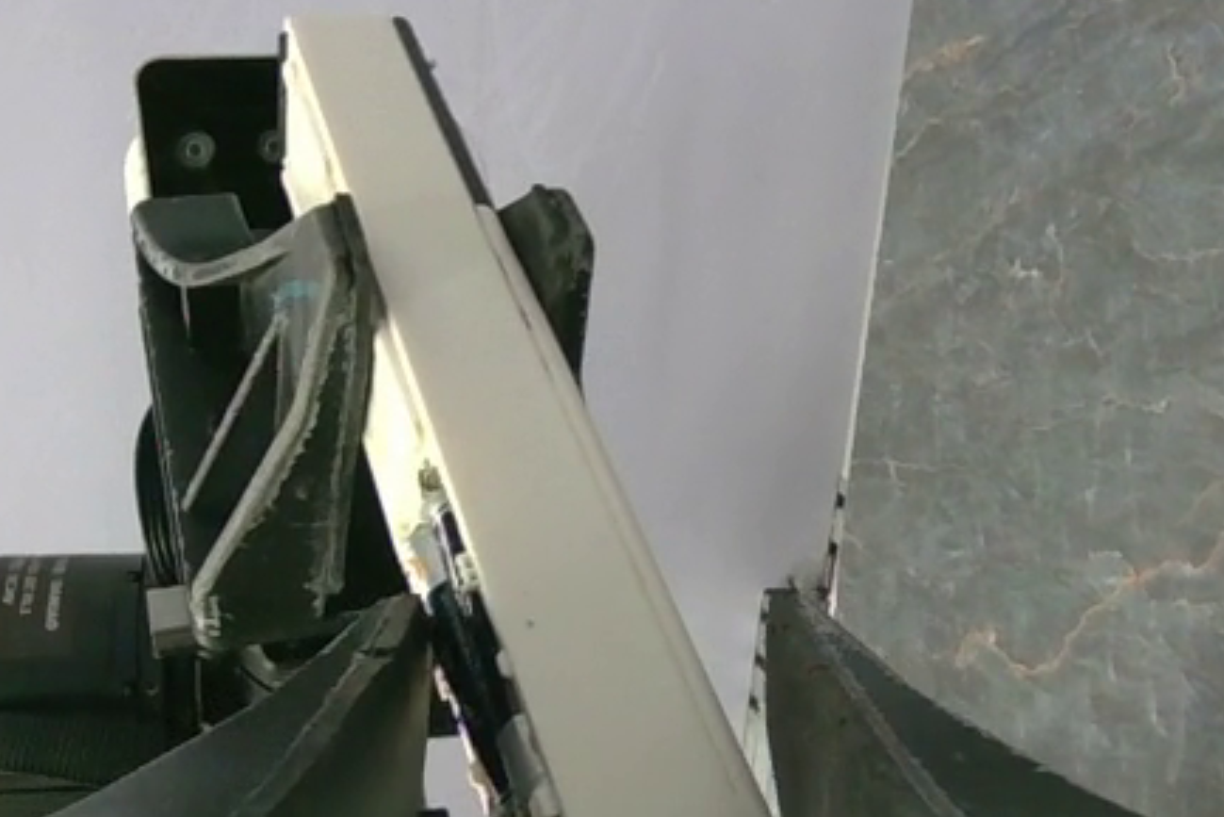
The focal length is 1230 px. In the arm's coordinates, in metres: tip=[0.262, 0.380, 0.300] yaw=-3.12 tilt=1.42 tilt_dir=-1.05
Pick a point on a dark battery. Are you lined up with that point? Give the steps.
Dark battery: pixel (470, 651)
Spot straight below the gripper: right of the image
Error right in the image ≈ 0.003 m
Error up in the image ≈ -0.004 m
Image right, in the arm's axes = (cos(yaw), sin(yaw)) = (cos(-3.12), sin(-3.12)) = (-1.000, -0.022)
Image up, in the arm's axes = (-sin(yaw), cos(yaw)) = (0.022, -1.000)
Move = error right × image right + error up × image up = 0.003 × (-1.000, -0.022) + (-0.004) × (0.022, -1.000) = (-0.003, 0.004) m
Target = tip + move = (0.262, 0.380) + (-0.003, 0.004) = (0.259, 0.384) m
Distance to move = √((-0.003)² + 0.004²) = 0.005 m
Lined up (within 0.02 m)? 0.005 < 0.02, so yes
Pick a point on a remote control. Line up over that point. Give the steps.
Remote control: pixel (561, 595)
Spot straight below the gripper: right of the image
Error right in the image ≈ 0.014 m (measured in the arm's xy plane; from this camera angle, the point appears left of the landing spot)
Error up in the image ≈ 0.002 m
Image right, in the arm's axes = (cos(yaw), sin(yaw)) = (cos(-3.12), sin(-3.12)) = (-1.000, -0.022)
Image up, in the arm's axes = (-sin(yaw), cos(yaw)) = (0.022, -1.000)
Move = error right × image right + error up × image up = 0.014 × (-1.000, -0.022) + 0.002 × (0.022, -1.000) = (-0.014, -0.002) m
Target = tip + move = (0.262, 0.380) + (-0.014, -0.002) = (0.248, 0.378) m
Distance to move = √((-0.014)² + (-0.002)²) = 0.014 m
Lined up before moving (within 0.02 m)? 0.014 < 0.02, so yes
